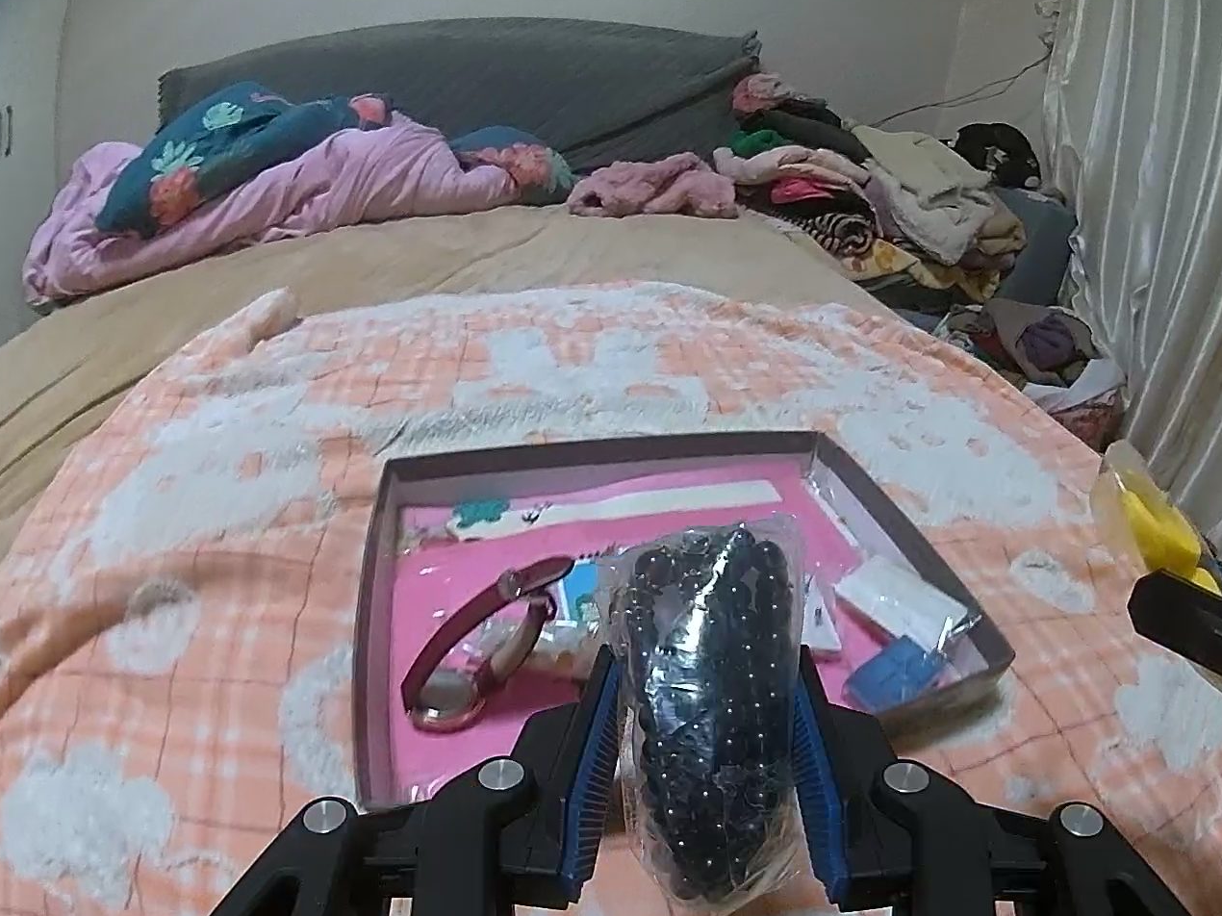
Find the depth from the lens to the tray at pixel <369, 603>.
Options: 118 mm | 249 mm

249 mm

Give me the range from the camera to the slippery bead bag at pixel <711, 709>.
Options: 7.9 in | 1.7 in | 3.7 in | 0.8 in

3.7 in

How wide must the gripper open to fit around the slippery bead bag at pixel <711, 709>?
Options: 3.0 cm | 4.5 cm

3.0 cm

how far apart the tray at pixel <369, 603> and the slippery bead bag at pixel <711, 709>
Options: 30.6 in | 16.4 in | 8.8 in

8.8 in

